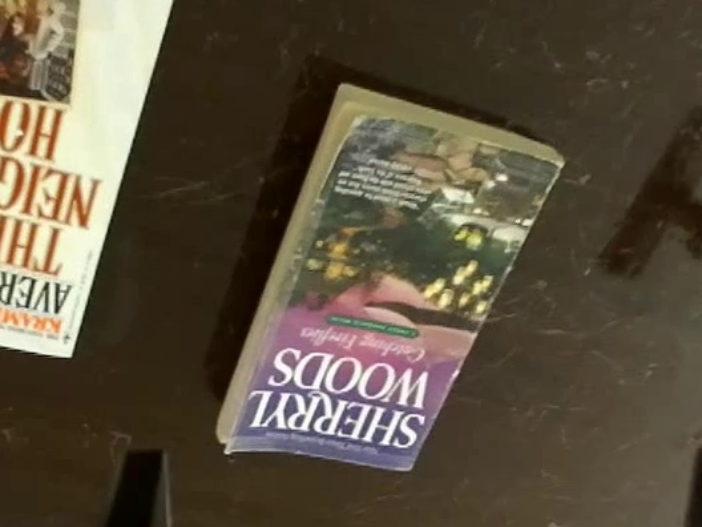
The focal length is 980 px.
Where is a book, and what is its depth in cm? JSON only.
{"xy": [424, 184], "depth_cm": 40.1}
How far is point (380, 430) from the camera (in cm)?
46.4
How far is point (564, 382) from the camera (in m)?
0.508
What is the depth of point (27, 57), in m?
0.380
